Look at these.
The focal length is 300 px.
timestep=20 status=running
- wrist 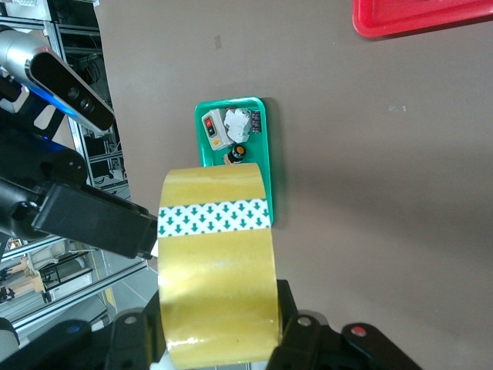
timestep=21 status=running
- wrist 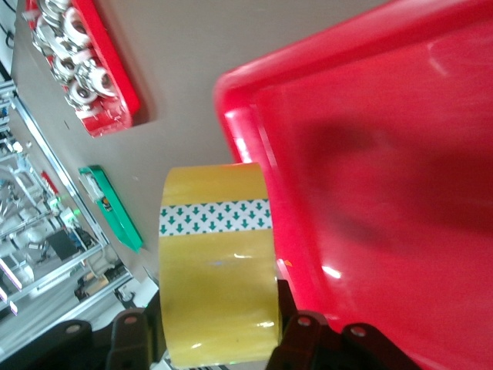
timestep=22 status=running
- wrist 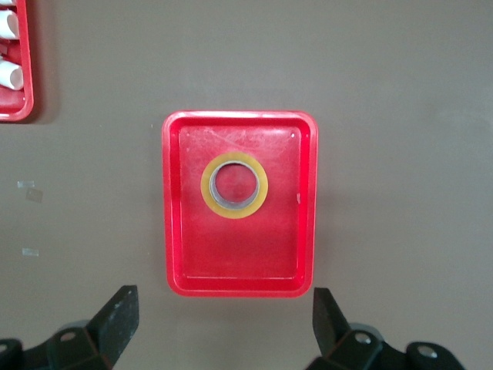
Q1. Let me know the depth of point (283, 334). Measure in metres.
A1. 0.590 metres.

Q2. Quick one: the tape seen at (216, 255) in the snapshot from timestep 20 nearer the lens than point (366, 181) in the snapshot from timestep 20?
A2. Yes.

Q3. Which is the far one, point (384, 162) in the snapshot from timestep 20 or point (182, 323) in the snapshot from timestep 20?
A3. Point (384, 162) in the snapshot from timestep 20.

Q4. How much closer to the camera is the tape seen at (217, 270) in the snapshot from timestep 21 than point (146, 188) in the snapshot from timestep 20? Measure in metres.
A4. 1.135 metres.

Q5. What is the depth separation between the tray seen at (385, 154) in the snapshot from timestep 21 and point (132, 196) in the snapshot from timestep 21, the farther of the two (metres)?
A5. 0.606 metres.

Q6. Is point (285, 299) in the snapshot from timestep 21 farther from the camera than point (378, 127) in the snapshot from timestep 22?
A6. No.

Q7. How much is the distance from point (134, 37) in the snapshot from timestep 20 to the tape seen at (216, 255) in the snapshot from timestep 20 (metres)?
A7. 1.121 metres.

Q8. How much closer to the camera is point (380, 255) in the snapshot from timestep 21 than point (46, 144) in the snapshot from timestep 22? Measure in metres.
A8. 0.282 metres.

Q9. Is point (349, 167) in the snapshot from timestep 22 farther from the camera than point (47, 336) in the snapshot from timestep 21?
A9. Yes.

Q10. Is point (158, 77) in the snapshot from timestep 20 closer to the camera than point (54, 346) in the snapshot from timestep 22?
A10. No.

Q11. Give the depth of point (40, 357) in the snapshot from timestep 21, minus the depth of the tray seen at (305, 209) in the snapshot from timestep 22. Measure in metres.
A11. -0.453 metres.

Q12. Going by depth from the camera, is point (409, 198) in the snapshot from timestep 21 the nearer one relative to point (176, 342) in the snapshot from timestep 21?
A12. No.

